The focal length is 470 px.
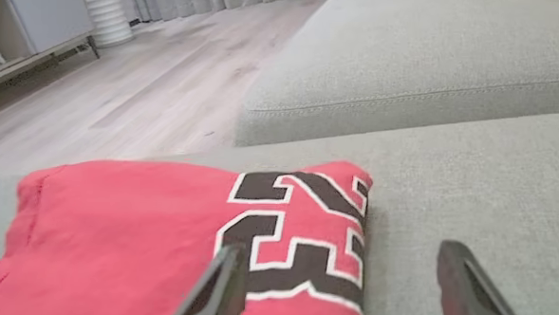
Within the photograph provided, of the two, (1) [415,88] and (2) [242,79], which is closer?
(1) [415,88]

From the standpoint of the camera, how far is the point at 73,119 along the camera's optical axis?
2027 millimetres

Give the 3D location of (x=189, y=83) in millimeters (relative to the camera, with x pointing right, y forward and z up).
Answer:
(-375, 2106, 305)

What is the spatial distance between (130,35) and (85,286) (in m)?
3.46

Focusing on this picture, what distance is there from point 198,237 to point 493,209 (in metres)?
0.15

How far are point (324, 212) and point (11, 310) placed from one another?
144 millimetres

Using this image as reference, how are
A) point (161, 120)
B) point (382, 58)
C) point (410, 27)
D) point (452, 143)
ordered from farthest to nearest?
point (161, 120) → point (410, 27) → point (382, 58) → point (452, 143)

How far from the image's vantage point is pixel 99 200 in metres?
0.25

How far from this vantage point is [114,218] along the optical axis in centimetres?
23.8

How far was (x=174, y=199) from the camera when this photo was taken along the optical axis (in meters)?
0.23

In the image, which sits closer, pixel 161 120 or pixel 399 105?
pixel 399 105

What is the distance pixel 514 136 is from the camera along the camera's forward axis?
321 millimetres

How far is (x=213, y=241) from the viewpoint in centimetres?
20.3

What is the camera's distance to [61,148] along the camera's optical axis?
5.670ft

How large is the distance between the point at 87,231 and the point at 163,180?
4.4cm

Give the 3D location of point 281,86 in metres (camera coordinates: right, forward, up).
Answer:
(0.004, 0.640, 0.092)

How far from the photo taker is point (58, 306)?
0.20 m

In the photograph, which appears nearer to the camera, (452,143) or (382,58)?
(452,143)

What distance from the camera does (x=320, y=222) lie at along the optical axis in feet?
0.67

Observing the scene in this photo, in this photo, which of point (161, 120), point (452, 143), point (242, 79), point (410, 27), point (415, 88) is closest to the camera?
point (452, 143)

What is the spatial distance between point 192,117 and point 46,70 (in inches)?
71.47

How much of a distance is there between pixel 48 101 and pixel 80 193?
7.683ft

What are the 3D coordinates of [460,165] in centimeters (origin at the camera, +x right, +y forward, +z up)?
(11.6, 29.0, -0.5)
